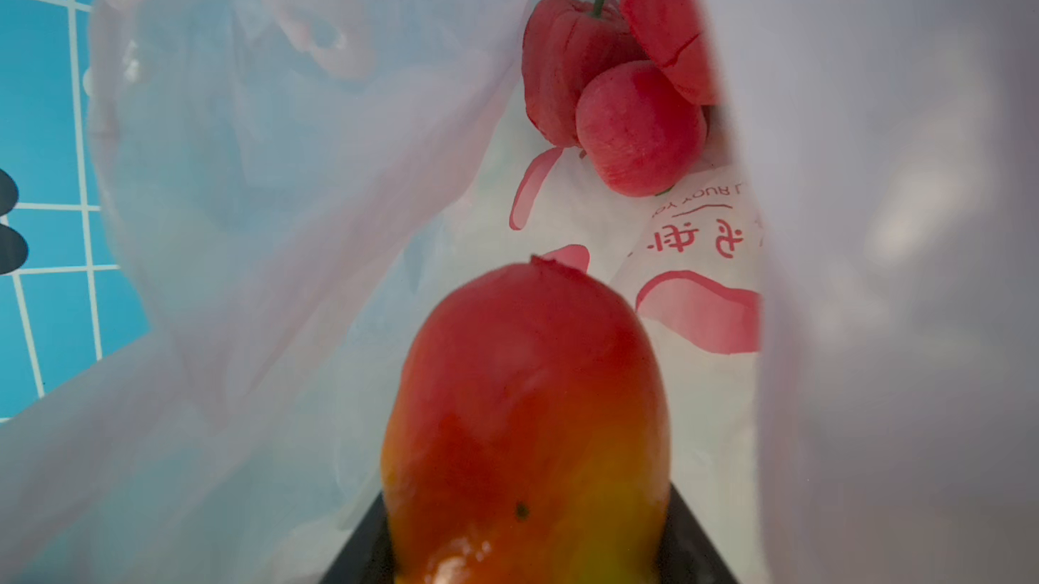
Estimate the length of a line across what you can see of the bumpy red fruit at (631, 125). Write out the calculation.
Actual span ≈ 5.8 cm
Edge pixels: (588, 85), (684, 175)
Apparent span = √((684 − 588)² + (175 − 85)²) = 132 px
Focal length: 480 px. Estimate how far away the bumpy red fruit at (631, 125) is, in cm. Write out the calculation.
Depth = focal length × actual span / apparent span = 480 × 5.8 / 132 = 21.1 cm
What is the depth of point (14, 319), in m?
0.426
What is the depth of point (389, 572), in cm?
7.7
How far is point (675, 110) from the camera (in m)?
0.203
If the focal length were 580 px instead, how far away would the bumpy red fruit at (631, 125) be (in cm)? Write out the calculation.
Depth = focal length × actual span / apparent span = 580 × 5.8 / 132 = 25.5 cm
